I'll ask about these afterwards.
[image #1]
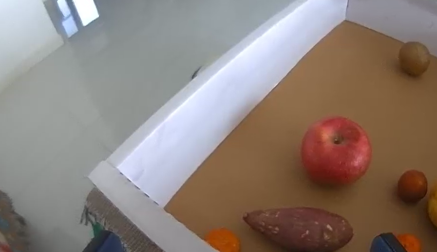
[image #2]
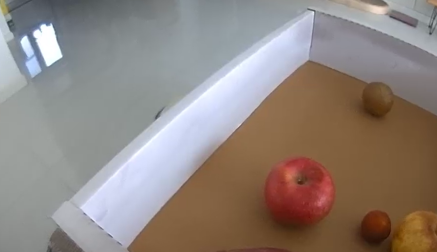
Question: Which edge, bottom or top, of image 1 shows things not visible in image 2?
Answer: bottom

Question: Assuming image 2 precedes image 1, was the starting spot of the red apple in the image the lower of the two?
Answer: yes

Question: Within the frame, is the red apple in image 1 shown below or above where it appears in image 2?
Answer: above

